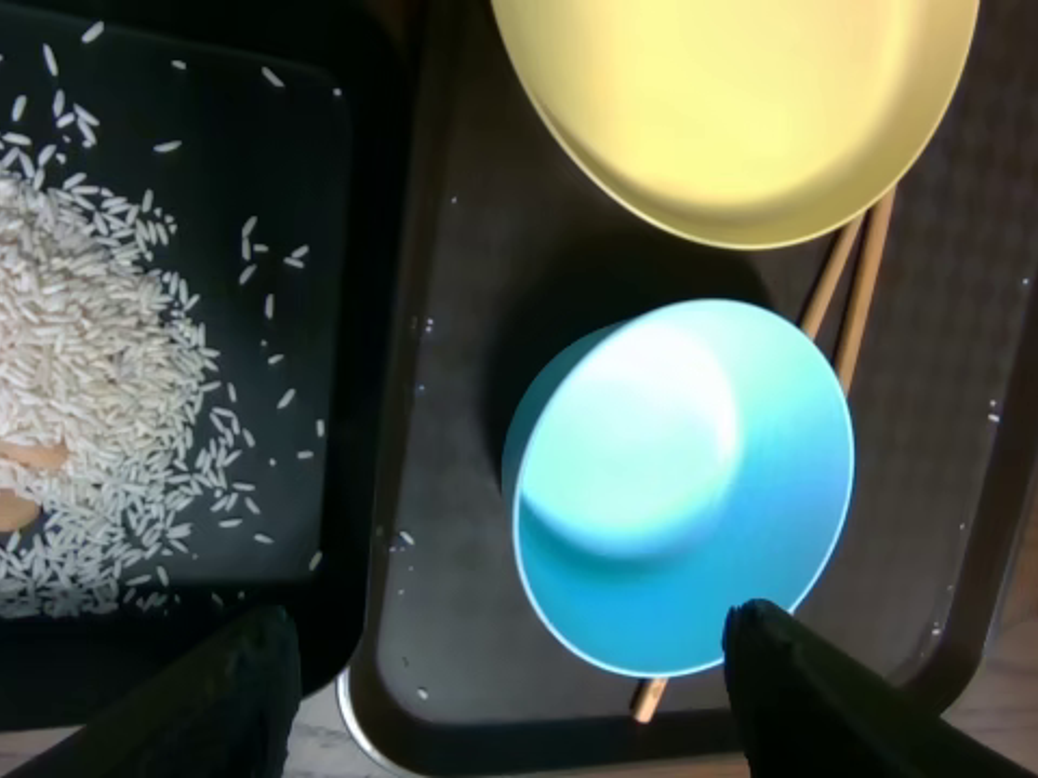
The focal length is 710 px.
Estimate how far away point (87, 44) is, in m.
0.182
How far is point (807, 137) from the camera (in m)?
0.255
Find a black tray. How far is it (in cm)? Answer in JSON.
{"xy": [293, 154], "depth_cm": 20.3}
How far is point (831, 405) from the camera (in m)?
0.227
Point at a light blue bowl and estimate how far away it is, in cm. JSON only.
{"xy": [677, 457], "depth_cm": 26.1}
